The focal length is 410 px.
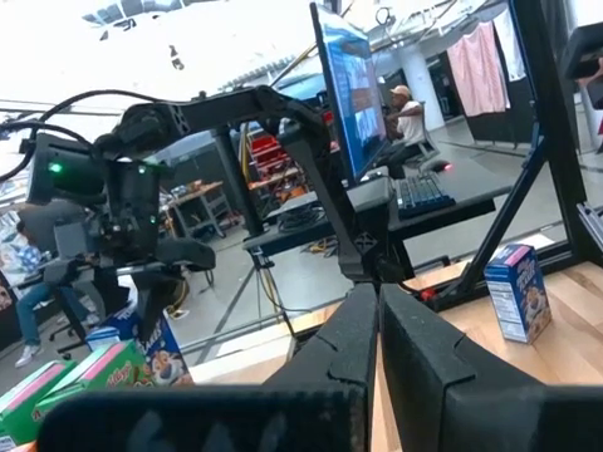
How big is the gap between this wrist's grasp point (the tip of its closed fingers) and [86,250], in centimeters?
40.7

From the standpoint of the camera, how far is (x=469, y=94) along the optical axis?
4.602 metres

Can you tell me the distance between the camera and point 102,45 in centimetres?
437.5

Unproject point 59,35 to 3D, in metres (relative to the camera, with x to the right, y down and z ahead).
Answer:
(-2.301, -1.822, 4.118)

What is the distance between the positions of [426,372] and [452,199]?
1.115 meters

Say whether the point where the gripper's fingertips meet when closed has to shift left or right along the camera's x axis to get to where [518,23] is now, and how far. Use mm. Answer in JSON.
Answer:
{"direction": "right", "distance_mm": 312}

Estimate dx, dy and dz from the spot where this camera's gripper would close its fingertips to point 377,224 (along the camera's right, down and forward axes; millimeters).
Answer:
(205, -25, 1074)

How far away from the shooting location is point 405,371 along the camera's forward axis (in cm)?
7.6

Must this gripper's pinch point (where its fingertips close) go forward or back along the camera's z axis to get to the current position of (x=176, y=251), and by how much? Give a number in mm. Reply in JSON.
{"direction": "forward", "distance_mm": 339}

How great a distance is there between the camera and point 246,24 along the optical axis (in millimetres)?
4675

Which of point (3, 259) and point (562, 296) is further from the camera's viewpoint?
point (3, 259)

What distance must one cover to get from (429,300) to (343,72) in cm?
65.9

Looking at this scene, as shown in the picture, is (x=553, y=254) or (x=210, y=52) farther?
(x=210, y=52)

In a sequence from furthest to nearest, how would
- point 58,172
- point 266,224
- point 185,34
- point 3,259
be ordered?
point 3,259 → point 185,34 → point 266,224 → point 58,172

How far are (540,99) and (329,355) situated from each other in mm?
702

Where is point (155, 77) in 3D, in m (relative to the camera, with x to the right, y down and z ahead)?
(-1.599, -1.641, 4.655)

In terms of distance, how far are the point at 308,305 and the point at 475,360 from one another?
312.0 cm

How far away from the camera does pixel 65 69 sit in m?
4.313

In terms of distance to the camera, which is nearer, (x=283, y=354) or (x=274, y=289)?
(x=283, y=354)

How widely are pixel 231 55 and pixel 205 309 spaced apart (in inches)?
112.35

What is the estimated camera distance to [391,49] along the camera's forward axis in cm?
471.2

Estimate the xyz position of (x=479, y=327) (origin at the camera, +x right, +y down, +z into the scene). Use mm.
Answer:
(286, 163, 626)

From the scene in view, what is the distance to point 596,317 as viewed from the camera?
53.0cm

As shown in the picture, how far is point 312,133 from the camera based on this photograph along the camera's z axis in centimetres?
63.8

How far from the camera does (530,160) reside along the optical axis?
645 mm

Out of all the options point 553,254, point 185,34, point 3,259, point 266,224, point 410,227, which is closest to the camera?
point 553,254

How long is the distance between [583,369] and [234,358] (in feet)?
1.423
